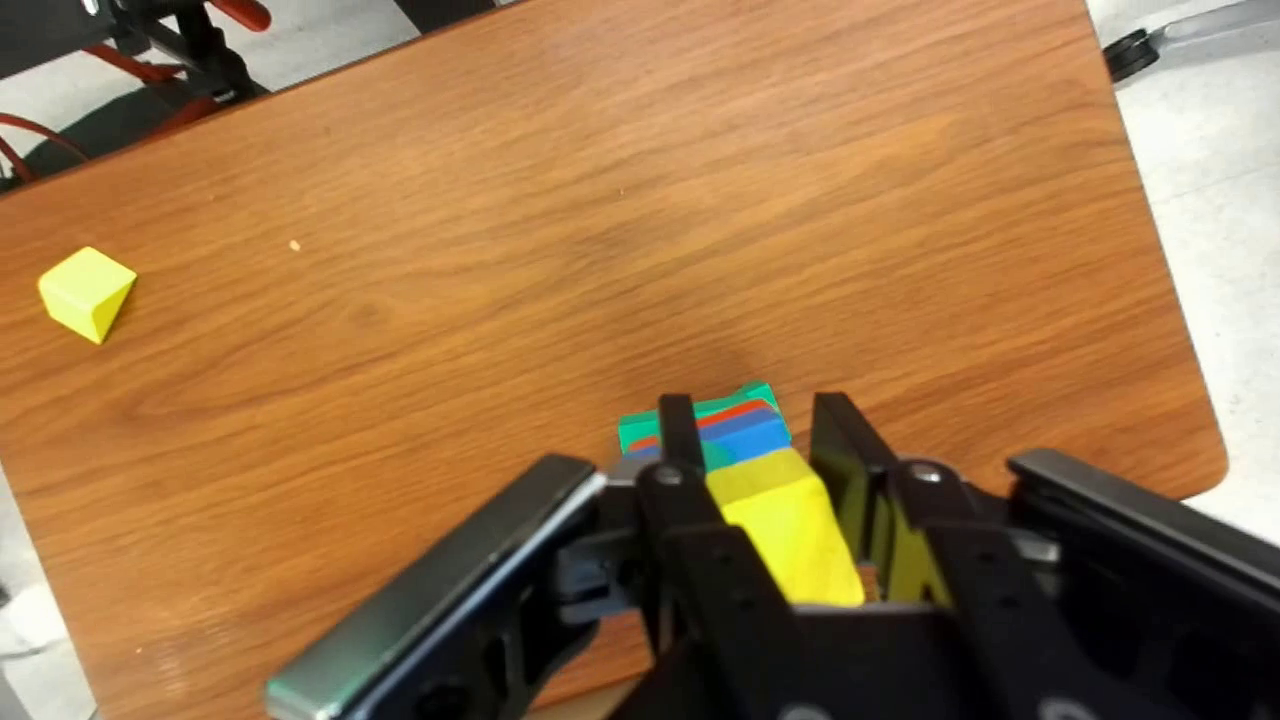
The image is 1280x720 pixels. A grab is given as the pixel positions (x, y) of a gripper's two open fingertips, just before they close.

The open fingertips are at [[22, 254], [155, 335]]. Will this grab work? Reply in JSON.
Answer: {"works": true}

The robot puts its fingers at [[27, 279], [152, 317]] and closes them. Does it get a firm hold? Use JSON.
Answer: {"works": true}

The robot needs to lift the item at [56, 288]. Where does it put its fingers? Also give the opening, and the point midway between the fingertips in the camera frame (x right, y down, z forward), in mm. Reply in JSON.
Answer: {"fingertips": [[30, 258], [146, 332]], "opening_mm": 67, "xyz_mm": [-275, -32, 367]}

